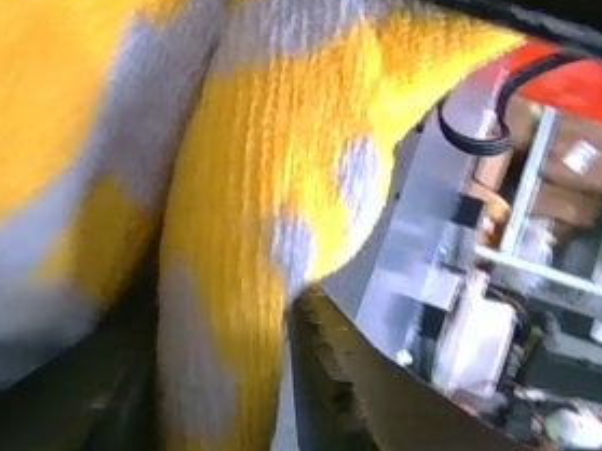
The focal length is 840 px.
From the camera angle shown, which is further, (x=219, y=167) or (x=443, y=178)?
(x=443, y=178)

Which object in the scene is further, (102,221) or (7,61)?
(102,221)

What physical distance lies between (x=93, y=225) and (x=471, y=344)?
3.037 feet

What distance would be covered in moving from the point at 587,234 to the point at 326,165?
3946 mm

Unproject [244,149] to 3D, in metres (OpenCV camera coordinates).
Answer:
(-0.007, -0.010, 0.107)

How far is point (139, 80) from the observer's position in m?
0.099

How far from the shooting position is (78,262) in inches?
3.91

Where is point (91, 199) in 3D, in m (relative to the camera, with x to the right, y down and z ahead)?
(-0.025, -0.003, 0.098)

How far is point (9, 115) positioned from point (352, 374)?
48 millimetres

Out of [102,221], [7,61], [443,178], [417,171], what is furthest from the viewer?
[443,178]

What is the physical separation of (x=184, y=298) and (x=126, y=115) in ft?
0.084

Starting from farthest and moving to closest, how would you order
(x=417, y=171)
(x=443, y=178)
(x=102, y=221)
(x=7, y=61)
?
(x=443, y=178)
(x=417, y=171)
(x=102, y=221)
(x=7, y=61)

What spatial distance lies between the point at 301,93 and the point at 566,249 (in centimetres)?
391.9

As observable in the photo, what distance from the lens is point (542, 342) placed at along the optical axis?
1.063 meters

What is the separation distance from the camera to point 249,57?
108 millimetres

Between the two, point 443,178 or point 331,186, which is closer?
point 331,186

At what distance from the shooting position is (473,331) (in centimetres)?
99.5

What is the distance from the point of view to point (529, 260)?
3.857 meters

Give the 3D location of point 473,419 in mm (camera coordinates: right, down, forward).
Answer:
(17, 19, 85)

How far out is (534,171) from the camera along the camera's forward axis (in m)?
3.999

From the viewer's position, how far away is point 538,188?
156.43 inches

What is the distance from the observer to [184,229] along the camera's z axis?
0.361 ft

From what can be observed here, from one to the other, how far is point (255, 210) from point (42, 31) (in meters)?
0.038
